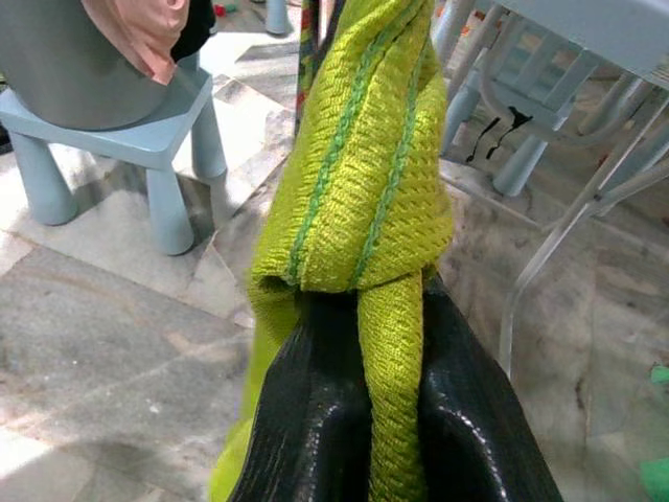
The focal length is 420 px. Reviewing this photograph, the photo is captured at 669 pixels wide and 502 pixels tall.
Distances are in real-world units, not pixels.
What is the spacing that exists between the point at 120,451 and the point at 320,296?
0.833m

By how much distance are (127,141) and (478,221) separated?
933 mm

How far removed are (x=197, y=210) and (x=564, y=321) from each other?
979mm

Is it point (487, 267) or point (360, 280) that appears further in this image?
point (487, 267)

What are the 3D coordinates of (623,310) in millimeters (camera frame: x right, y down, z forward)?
(794, 182, 1168)

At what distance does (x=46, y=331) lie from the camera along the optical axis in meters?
0.813

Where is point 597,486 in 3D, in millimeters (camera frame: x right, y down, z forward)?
(542, 502, 879)

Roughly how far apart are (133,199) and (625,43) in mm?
993

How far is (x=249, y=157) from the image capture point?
118.6 centimetres

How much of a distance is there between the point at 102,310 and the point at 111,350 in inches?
3.59

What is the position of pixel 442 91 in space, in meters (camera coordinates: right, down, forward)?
(0.018, -0.026, 0.072)

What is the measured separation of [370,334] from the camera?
62 mm

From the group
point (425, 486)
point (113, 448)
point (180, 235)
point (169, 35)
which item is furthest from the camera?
point (180, 235)

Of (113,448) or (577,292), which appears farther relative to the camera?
(577,292)

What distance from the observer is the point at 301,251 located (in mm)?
63

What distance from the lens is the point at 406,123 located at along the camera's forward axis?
65mm

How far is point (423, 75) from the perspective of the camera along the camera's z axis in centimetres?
7.2

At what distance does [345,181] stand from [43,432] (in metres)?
0.892

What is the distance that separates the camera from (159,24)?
555 millimetres

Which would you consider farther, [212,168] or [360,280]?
[212,168]

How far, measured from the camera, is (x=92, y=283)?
884 mm

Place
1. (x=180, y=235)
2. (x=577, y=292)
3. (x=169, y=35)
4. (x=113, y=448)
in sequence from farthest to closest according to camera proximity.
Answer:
(x=577, y=292), (x=180, y=235), (x=113, y=448), (x=169, y=35)

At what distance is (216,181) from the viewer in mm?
1113
